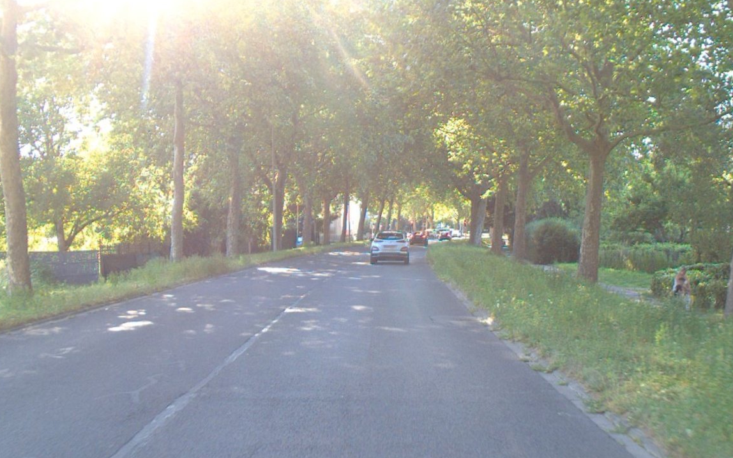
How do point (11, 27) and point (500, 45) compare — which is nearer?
point (11, 27)

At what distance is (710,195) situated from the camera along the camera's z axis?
127 feet

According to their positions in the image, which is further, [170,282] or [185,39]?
[170,282]

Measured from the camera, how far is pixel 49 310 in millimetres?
18274

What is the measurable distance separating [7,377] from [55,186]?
41.5 metres

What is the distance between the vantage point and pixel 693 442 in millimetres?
6941

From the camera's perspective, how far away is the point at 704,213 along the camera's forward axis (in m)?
38.0

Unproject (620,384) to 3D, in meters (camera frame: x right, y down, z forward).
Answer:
(2.38, 1.39, 9.59)

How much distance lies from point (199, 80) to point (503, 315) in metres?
18.1

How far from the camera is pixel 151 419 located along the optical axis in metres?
8.69

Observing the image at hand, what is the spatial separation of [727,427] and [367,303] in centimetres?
1589

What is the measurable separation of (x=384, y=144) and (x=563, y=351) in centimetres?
6603

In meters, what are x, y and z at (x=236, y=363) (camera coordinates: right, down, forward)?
(-1.54, 1.52, 12.26)

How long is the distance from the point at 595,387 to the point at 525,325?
4710mm

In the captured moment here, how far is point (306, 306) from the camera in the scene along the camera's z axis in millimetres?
21645

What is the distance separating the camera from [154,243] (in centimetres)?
6564

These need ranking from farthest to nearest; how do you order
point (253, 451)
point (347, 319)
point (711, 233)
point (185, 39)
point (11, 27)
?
1. point (711, 233)
2. point (185, 39)
3. point (11, 27)
4. point (347, 319)
5. point (253, 451)

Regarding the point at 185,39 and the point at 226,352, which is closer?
the point at 226,352

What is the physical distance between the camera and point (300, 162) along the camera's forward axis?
71833 millimetres

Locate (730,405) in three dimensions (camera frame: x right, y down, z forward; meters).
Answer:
(2.58, 1.20, 7.26)

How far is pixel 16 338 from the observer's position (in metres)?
14.9

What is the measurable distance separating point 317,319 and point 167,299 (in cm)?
616

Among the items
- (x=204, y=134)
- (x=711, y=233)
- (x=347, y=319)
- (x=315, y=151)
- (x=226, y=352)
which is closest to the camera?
(x=226, y=352)
